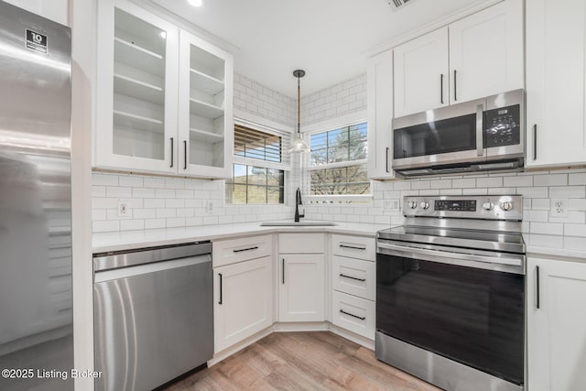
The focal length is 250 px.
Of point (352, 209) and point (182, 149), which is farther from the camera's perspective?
point (352, 209)

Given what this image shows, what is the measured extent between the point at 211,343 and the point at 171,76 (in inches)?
77.9

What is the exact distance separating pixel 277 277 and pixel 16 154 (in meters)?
1.83

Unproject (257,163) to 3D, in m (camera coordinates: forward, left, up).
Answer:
(2.92, 0.41, 0.37)

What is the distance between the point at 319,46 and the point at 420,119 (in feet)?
3.63

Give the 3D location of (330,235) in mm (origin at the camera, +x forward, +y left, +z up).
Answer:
(2232, -337, -357)

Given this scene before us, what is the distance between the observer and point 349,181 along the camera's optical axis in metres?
2.93

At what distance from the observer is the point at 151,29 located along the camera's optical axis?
1.84 m

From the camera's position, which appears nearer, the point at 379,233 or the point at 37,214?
the point at 37,214

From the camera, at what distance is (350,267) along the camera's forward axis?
6.86 feet

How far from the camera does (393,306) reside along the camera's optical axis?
1.77m

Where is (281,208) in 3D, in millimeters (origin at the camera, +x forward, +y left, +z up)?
(3158, 144, -161)

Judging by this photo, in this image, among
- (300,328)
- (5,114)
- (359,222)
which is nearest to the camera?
(5,114)

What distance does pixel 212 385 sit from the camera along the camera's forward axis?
1609 mm

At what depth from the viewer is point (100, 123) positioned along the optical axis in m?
1.60

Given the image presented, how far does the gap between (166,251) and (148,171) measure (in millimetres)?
653

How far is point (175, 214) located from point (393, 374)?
2.07 metres

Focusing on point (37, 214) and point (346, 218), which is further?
point (346, 218)

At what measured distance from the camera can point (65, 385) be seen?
0.88 meters

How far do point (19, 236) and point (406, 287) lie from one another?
1.92m

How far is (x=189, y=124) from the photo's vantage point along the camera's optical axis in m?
2.06

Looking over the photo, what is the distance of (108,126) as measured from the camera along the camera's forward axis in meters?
1.64

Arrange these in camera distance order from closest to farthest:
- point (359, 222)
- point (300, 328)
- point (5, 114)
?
point (5, 114)
point (300, 328)
point (359, 222)
